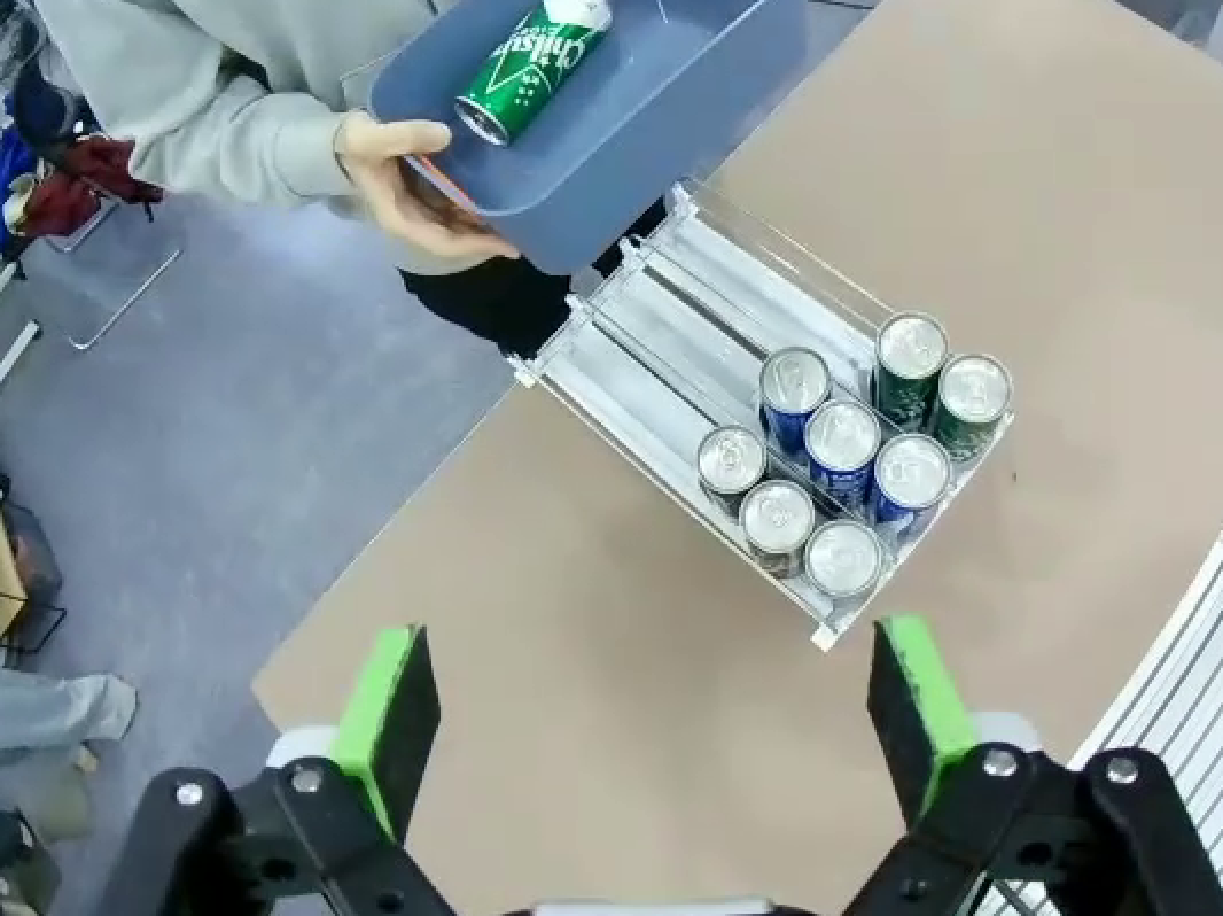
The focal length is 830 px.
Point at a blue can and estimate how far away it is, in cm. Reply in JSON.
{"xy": [843, 435], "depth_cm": 55.1}
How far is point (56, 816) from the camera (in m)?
1.58
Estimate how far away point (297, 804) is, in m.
0.09
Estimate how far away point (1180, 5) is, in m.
1.83
